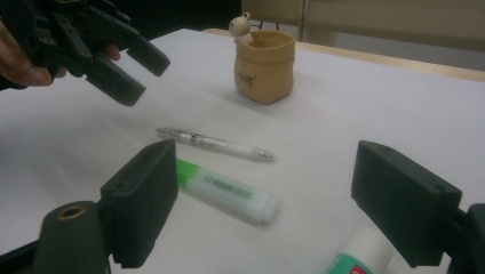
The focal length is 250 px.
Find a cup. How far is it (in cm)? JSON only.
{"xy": [264, 56], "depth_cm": 29.3}
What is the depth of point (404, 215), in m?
0.073
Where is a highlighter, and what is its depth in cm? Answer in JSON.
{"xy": [236, 195], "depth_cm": 20.4}
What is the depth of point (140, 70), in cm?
45.9
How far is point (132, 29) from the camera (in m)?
0.244
